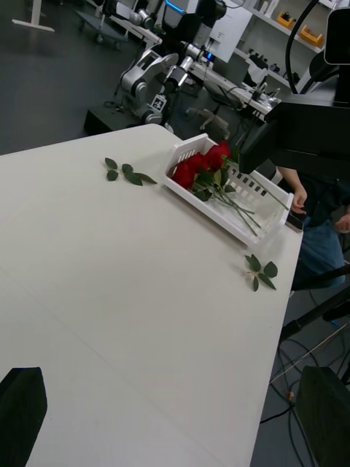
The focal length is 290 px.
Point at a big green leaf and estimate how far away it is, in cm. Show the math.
Position in the image: (253, 261)
Edges: (250, 256), (258, 270)
Size in pixels = √((258 - 250)² + (270 - 256)²) = 16 px
Real size ≈ 4.1 cm
Depth = focal length × real size / size in pixels = 290 × 4.1 / 16 = 74.3 cm
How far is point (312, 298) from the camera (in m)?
2.172
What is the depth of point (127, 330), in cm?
47.2
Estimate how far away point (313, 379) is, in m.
0.099
